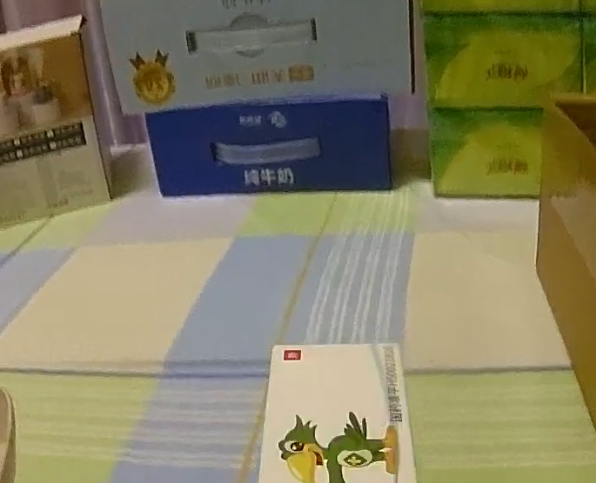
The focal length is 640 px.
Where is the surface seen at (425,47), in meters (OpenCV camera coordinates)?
(0.103, -0.166, 0.525)

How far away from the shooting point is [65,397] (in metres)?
0.38

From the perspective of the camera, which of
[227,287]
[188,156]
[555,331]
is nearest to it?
[555,331]

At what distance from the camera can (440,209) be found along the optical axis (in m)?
0.55

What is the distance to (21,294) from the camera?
504 millimetres

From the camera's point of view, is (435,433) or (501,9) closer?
(435,433)

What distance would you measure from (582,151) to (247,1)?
1.124ft

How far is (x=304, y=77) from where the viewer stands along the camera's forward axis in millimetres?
566

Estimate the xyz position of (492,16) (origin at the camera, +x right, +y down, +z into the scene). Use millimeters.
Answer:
(154, -190, 499)

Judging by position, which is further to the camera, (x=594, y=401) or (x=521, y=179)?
(x=521, y=179)

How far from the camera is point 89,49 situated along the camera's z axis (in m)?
0.60

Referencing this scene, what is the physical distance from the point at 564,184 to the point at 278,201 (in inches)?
11.91

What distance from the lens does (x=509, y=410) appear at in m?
0.32

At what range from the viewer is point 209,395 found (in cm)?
36.3

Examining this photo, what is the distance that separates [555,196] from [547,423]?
0.14m

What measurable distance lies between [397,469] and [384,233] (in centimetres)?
39.2

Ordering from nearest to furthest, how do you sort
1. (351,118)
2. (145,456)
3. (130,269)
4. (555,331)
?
(145,456), (555,331), (130,269), (351,118)

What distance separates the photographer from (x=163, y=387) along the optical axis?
14.77 inches

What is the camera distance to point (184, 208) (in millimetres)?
617

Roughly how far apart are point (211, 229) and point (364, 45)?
0.675 ft

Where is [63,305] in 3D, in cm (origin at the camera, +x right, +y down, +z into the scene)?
(-18.0, 4.4, 47.8)

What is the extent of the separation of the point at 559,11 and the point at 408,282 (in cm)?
26.2

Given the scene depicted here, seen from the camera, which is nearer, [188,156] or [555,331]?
[555,331]
